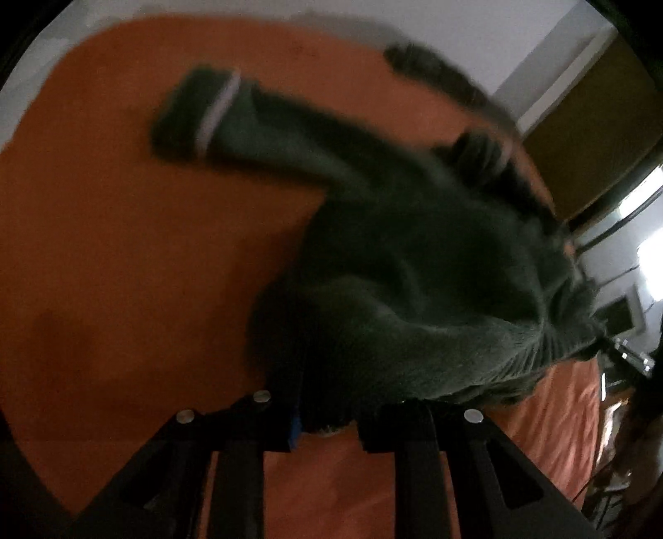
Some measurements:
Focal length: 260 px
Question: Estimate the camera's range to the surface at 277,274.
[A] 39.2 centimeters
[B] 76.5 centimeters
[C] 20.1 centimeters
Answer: C

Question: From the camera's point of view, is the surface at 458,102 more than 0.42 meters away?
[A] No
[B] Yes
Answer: B

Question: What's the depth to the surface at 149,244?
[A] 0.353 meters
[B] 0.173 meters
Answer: B

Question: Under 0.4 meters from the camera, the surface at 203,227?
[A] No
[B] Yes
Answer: B

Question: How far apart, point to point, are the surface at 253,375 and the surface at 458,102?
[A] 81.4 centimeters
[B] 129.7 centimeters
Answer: A

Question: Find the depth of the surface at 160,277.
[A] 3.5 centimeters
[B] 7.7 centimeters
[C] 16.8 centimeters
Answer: C

